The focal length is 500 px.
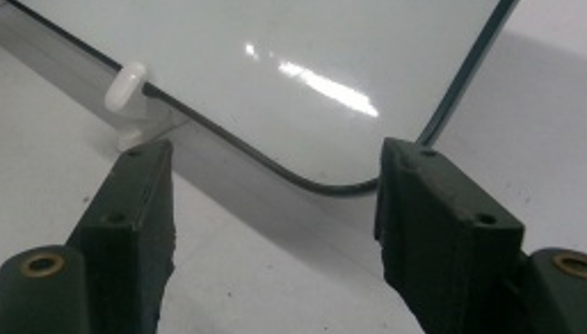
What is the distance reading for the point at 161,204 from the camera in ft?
0.287

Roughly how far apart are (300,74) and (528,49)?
175 millimetres

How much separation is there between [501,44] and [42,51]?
0.258 meters

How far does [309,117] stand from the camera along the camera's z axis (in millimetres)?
172

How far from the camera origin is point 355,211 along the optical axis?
20.1cm

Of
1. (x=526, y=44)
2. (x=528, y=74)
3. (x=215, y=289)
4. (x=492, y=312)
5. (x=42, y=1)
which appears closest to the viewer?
(x=492, y=312)

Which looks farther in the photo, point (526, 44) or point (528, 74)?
point (526, 44)

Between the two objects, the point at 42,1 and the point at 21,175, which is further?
the point at 42,1

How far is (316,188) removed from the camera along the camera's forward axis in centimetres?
16.7

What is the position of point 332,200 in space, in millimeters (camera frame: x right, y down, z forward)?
(15, 13, 204)

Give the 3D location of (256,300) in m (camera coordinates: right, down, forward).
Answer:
(-0.013, 0.046, 0.171)

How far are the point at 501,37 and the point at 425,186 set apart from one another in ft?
0.801

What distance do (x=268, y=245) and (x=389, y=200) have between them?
93 mm

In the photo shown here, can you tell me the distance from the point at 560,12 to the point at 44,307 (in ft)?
1.126

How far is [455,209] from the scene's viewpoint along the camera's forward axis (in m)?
0.080

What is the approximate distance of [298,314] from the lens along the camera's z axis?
0.554 ft

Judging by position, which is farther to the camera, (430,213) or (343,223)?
(343,223)

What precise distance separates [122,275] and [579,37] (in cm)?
31.0

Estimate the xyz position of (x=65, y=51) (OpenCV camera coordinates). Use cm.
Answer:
(-12.7, -6.4, 26.1)

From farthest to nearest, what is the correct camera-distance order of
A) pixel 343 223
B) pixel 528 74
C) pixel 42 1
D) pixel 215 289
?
pixel 528 74 > pixel 42 1 > pixel 343 223 > pixel 215 289

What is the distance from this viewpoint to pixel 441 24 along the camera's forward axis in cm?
16.3

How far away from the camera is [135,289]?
72 millimetres

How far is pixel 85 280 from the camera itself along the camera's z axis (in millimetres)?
64
